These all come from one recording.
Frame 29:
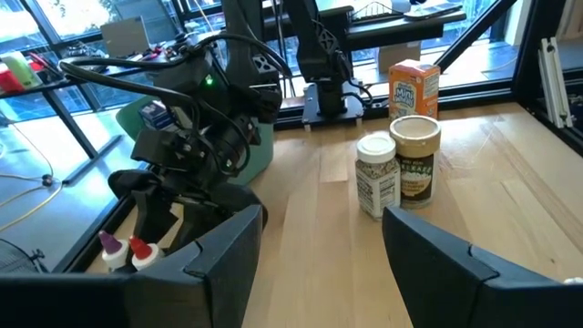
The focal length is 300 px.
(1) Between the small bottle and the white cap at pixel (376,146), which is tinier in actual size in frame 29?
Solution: The small bottle
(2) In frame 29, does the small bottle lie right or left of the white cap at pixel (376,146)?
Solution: Left
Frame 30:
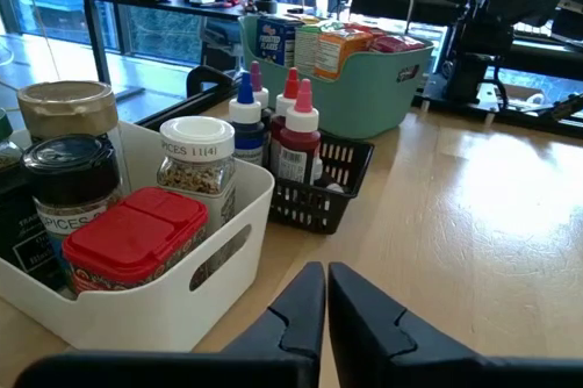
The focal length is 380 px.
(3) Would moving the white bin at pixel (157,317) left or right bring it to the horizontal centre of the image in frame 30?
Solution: Right
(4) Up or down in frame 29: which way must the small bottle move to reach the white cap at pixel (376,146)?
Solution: Up
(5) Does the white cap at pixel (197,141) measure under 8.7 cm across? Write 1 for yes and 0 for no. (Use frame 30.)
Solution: 1
